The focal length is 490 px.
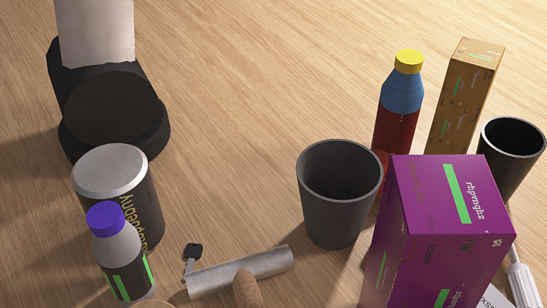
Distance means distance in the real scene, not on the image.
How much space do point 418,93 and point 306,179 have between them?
0.519 ft

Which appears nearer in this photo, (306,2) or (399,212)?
(399,212)

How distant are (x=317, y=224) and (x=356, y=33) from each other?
17.78 inches

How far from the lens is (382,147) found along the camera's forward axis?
0.60 metres

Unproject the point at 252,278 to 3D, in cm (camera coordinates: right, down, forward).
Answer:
(-2.1, 12.4, 48.8)

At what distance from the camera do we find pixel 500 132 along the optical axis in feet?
1.82

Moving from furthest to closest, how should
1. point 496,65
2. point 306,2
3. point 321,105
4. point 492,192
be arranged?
point 306,2 > point 321,105 > point 496,65 > point 492,192

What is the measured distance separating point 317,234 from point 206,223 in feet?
0.43

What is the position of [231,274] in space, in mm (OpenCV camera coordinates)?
(-42, 120, 490)

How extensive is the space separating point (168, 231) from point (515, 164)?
0.38 metres

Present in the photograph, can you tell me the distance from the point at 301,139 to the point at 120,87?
24.3 cm

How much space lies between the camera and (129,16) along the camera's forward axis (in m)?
0.54

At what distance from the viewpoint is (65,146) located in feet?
2.01

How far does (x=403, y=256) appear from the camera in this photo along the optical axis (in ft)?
1.02

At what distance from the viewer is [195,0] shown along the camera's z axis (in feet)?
3.07

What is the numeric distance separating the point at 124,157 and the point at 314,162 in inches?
7.70

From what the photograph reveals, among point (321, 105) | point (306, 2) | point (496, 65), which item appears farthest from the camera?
point (306, 2)

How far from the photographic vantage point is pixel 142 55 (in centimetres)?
80.7

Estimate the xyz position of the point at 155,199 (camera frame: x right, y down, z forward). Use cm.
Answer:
(-12.3, 4.8, 51.4)

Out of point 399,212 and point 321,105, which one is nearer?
point 399,212

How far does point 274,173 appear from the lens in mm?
618

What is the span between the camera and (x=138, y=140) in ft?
2.01

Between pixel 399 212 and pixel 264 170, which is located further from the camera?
pixel 264 170
